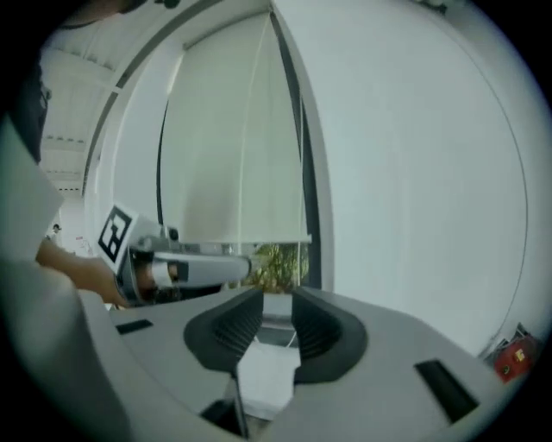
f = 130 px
By my estimate, pixel 247,144 is 0.401 m from the camera.
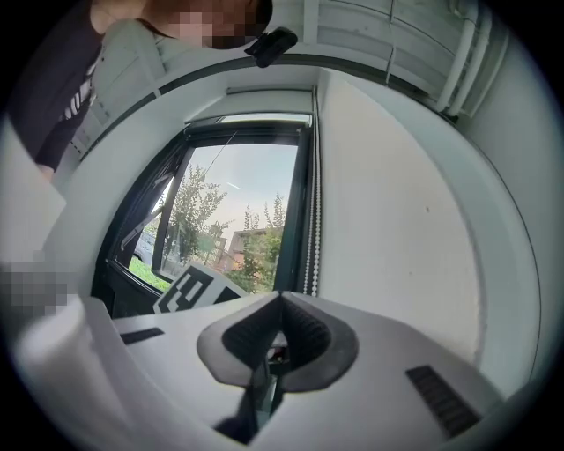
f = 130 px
By my estimate, pixel 314,194 is 0.314 m from the camera.
